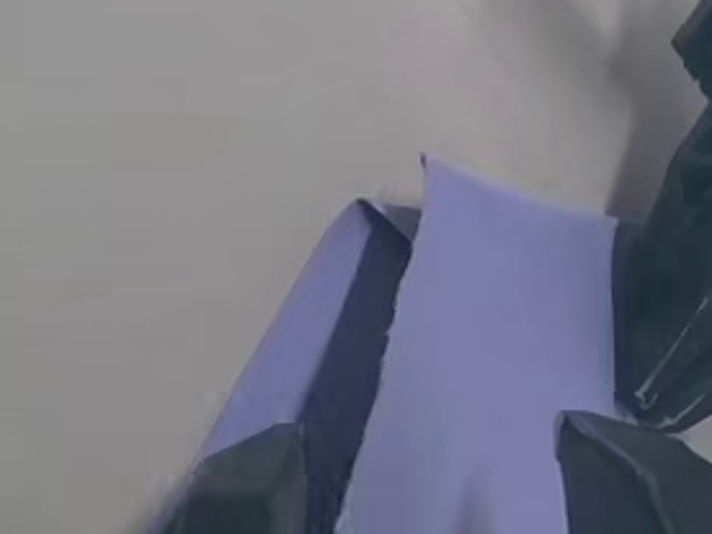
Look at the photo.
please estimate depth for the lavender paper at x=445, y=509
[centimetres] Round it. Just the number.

11

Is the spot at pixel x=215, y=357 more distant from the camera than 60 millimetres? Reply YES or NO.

YES

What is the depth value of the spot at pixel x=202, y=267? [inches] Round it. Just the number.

4

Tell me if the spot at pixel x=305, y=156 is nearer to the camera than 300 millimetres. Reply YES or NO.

YES

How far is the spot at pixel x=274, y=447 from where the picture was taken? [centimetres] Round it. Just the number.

9

